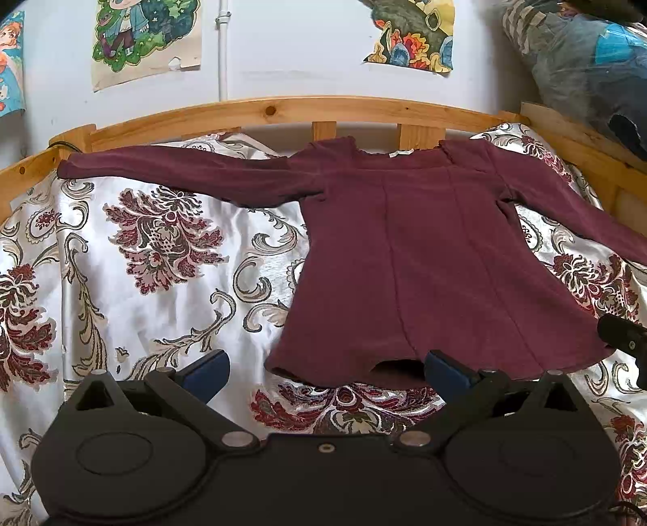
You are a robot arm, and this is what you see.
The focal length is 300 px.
**Give an estimate of the distance between the wooden bed rail at [283, 111] and the spot at [567, 265]. Reply in plain English.**
I'd say 575 millimetres.

**The wooden bed rail at [283, 111]: more than 260 millimetres from the lens or not?**
yes

**Determine the distance from the spot at [172, 299] to the spot at [441, 273]. Reply in plain English.**
Best guess: 314 millimetres.

**between the spot at [149, 261] and the spot at [485, 166] which is further from camera
Reply in plain English.**
the spot at [485, 166]

**Checking: how far is the spot at [172, 299] from my camera right now? Reply in plain English.**
296 millimetres from the camera.

**Checking: how far is the spot at [227, 88] from my camera right now? Reply in plain English.**
Looks like 529 millimetres.

**Give the 3D distance separating the spot at [227, 88] and the spot at [421, 382]. Reply in plain English.**
Around 644 millimetres.

